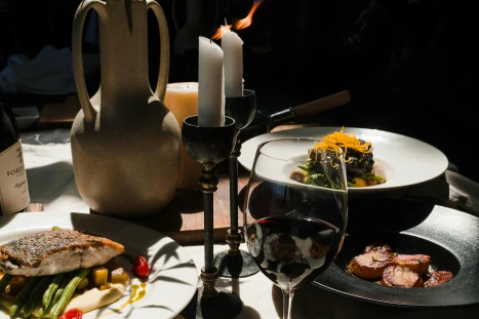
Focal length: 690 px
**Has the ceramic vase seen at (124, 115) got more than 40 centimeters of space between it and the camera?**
Yes.

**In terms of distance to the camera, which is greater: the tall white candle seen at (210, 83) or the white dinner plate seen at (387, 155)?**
white dinner plate

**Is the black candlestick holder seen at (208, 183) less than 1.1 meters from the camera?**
Yes.

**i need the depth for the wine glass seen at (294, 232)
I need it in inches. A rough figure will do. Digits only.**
24

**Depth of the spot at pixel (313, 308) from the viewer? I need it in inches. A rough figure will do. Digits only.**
29

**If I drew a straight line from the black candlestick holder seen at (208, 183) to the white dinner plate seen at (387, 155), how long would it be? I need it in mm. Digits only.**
458

